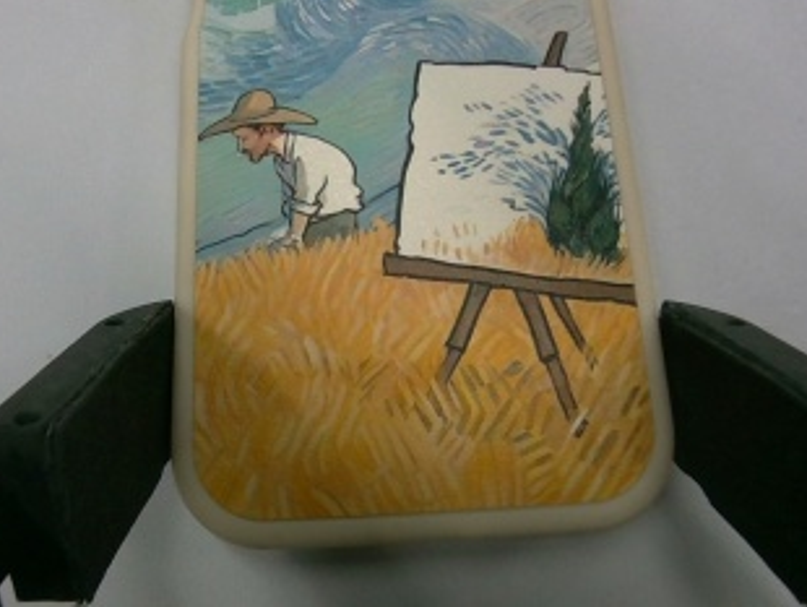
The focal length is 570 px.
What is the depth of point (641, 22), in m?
0.117
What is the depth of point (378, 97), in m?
0.088
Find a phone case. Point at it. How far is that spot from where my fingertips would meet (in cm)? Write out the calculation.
Where the fingertips would meet: at (410, 327), depth ≈ 11.2 cm
Phone case: at (423, 389), depth ≈ 8.0 cm
Forward = object depth - fingertip depth = 8.0 - 11.2 = -3.2 cm
Right of the fingertips ≈ -0.1 cm
Down from the fingertips ≈ 0.7 cm
Straight-line distance = √(forward² + right² + down²) = √((-3.2)² + (-0.1)² + 0.7²) = 3.3 cm
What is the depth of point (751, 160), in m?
0.111
